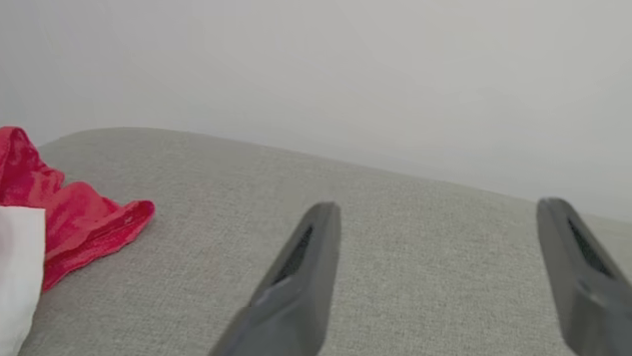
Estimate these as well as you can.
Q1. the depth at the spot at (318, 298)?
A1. That's 8.4 cm.

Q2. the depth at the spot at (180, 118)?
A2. That's 66.2 cm.

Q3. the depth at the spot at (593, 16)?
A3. That's 49.0 cm.

